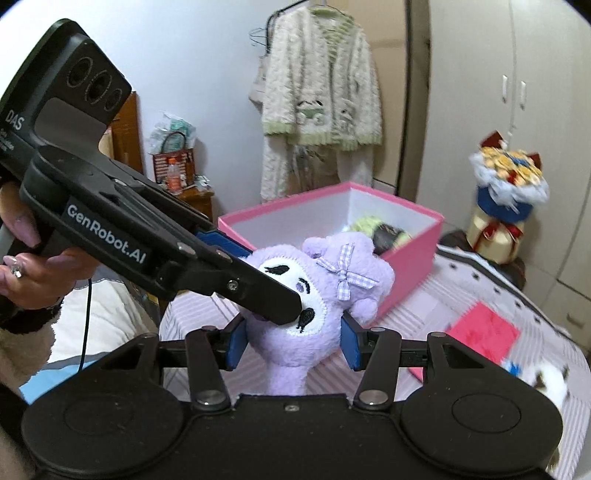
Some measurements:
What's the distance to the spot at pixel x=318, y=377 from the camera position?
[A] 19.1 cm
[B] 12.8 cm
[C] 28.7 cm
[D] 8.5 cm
C

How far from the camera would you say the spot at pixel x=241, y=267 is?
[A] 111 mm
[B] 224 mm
A

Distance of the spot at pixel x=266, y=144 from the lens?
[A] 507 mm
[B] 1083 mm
B

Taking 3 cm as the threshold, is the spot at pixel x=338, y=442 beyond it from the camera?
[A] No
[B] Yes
B

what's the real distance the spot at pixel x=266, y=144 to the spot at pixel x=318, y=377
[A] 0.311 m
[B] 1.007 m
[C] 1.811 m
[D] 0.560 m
B

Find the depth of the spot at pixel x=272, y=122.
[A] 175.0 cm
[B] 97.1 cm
B

